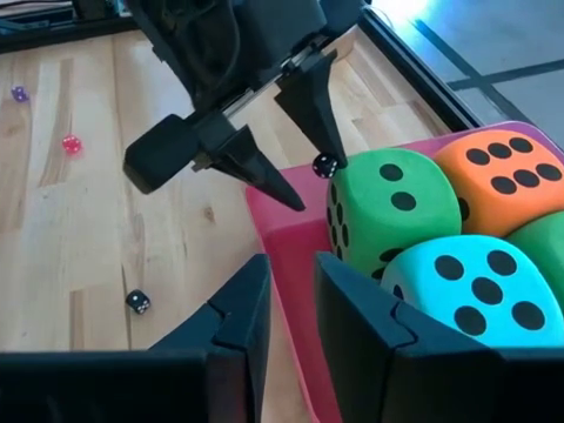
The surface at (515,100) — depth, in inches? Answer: Its depth is about 71.7 inches.
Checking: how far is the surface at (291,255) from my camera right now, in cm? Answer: It's about 33.1 centimeters away.
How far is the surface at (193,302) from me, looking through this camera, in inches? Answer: Approximately 12.0 inches.
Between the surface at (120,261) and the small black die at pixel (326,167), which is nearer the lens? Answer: The small black die at pixel (326,167) is closer to the camera.
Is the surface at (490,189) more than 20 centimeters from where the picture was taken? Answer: Yes
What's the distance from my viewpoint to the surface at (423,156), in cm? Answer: 29.0 centimeters from the camera.
